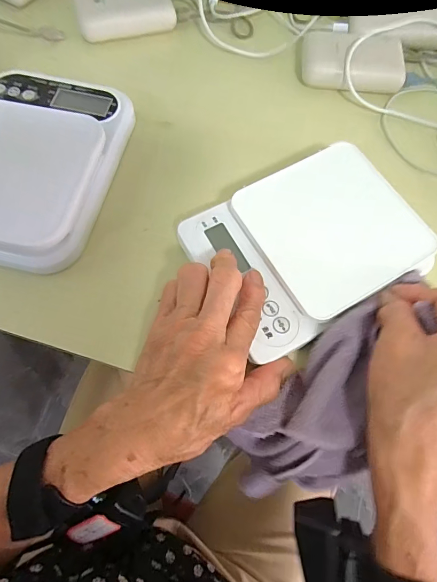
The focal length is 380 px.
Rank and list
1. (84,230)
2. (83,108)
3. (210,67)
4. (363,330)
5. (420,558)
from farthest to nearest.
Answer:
(210,67)
(83,108)
(84,230)
(363,330)
(420,558)

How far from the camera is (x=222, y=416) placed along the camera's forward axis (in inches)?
9.47

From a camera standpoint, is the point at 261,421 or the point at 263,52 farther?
the point at 263,52

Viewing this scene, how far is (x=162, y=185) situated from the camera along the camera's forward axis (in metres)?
0.348

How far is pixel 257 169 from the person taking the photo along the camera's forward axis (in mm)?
363

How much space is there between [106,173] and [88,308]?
0.120 meters

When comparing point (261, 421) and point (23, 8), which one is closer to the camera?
point (261, 421)

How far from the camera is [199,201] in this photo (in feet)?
1.140

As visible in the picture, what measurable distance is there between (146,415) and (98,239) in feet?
0.523

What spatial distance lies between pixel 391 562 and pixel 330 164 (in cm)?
28.3

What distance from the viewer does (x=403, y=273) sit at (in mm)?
282

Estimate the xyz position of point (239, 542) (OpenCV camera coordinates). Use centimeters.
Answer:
(2.6, 31.0, 46.3)

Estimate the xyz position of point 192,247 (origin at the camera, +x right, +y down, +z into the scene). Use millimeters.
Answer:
(-21, -35, 302)

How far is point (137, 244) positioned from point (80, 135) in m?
0.105

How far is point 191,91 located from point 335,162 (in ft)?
0.567

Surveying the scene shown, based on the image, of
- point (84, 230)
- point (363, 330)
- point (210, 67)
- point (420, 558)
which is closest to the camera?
point (420, 558)

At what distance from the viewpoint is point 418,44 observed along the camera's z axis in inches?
16.07

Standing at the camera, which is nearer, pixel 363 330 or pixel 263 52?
pixel 363 330

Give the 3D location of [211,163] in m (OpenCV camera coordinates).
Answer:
(-0.007, -0.122, 0.359)

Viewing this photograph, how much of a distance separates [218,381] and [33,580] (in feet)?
0.571

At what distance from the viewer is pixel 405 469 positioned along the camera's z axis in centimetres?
21.5

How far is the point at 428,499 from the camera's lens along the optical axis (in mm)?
214

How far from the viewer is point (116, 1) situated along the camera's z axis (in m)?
0.401
